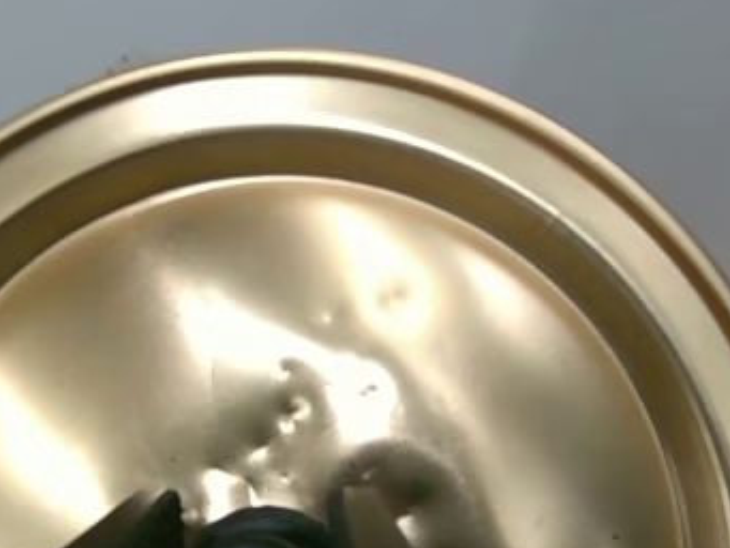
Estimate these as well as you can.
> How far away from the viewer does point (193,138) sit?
roughly 15.5 centimeters
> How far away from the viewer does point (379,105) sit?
roughly 15.4 centimeters
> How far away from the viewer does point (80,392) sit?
roughly 15.2 centimeters
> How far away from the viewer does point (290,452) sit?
roughly 14.8 centimeters
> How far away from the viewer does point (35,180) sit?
roughly 15.4 centimeters
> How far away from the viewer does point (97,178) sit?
roughly 15.6 centimeters
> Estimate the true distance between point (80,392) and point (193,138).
roughly 5.2 centimeters
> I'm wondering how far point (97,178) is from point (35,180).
roughly 1.1 centimeters
